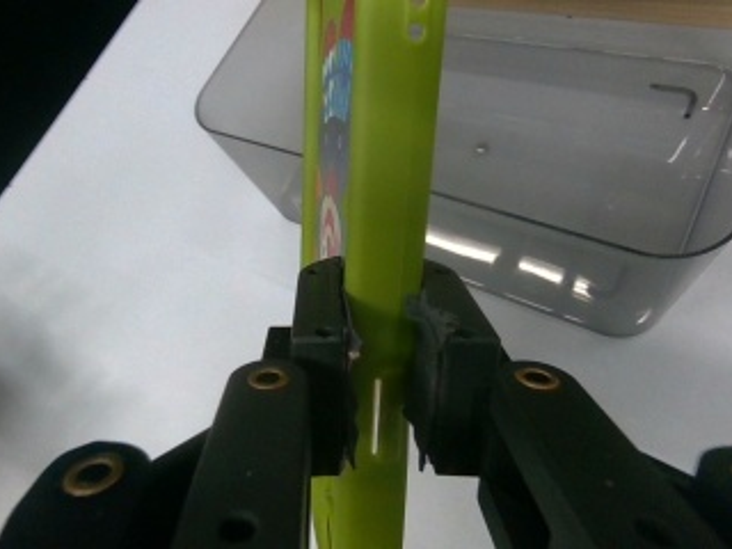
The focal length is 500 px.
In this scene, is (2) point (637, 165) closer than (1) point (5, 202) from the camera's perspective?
Yes

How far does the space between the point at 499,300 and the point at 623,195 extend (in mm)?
84

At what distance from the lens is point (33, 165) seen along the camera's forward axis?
427mm

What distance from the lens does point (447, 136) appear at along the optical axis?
312 mm

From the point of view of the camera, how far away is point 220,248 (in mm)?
329

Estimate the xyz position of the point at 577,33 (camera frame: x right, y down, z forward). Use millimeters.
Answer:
(128, -147, 313)

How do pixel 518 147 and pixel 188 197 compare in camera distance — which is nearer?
pixel 518 147

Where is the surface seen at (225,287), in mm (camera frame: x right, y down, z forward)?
(-91, 8, 316)

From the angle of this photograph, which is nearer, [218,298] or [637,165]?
[637,165]

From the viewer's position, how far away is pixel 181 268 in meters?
0.332

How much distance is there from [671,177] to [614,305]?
0.101 m

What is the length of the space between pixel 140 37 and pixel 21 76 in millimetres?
193

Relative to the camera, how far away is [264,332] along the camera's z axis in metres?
0.296

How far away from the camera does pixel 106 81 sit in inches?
17.41

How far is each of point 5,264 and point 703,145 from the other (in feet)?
1.598

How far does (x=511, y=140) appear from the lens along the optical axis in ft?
0.978

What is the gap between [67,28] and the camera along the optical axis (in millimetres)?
564

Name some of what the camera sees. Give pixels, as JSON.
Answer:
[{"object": "package", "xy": [371, 172]}]
